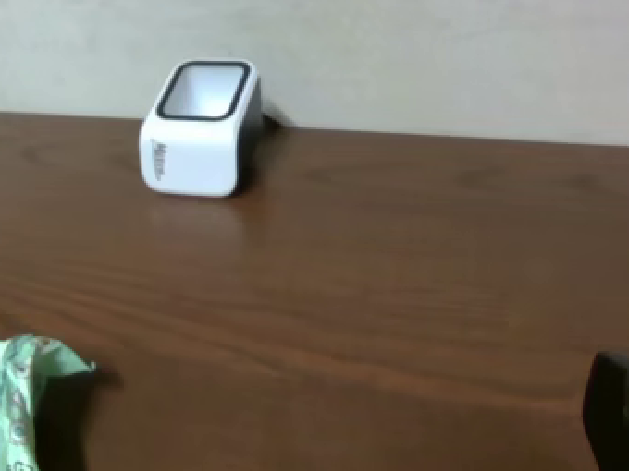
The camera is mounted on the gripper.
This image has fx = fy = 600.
Prompt: Depth to the spot at pixel (393, 181), please. Measure in cm. Leave out the unit.
Response: 52.4

Prompt: Work out whether the spot at pixel (21, 98) or the spot at pixel (583, 355) is the more distant one.
Response: spot at pixel (21, 98)

Prompt: what depth is the spot at pixel (21, 350) at
Measure in cm. Leave out the unit.
Response: 28.4

Prompt: What's the camera's distance to the spot at pixel (559, 368)? Measure in cm. Leave out the unit.
Response: 34.0

Prompt: Report the depth value at the spot at pixel (419, 298). Measure in cm. Leave out the unit.
Response: 39.2

Prompt: What's the depth of the spot at pixel (596, 342) in this frame? Measure in cm. Leave out the unit.
Response: 35.6

